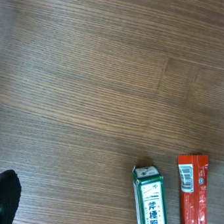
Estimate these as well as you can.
the green pack at pixel x=147, y=198 forward distance from tips along the gripper's pointing direction ... 0.088 meters
claw alignment to the green pack at pixel x=147, y=198 ... 0.023 meters to the right, then 0.113 meters down
the red pack at pixel x=192, y=191 left/right from fingers ... 0.077 meters to the right
remaining stroke from the fingertips to the red pack at pixel x=192, y=191 ... 0.108 meters
